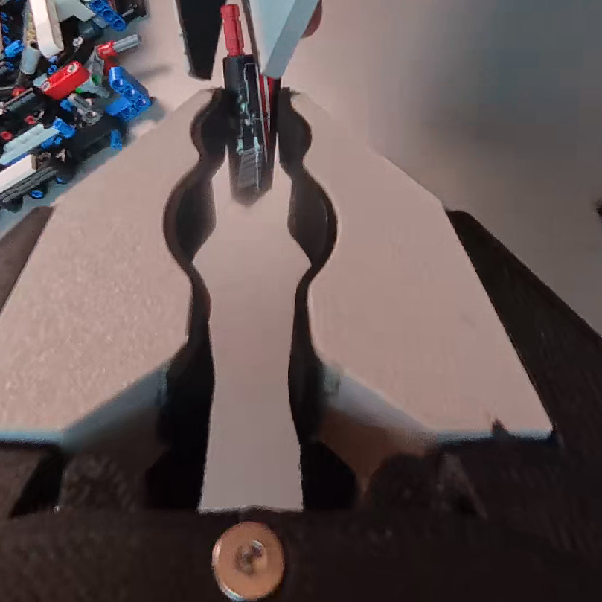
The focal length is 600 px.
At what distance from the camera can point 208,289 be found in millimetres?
215

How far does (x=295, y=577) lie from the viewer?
5.7 centimetres

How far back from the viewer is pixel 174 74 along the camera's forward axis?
257 mm

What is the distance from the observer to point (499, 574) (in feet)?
0.191

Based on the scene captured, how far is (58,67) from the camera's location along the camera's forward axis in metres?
0.255

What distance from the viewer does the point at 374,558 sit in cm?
5.8

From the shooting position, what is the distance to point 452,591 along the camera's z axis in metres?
0.057

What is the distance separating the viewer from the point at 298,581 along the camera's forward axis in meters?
0.057
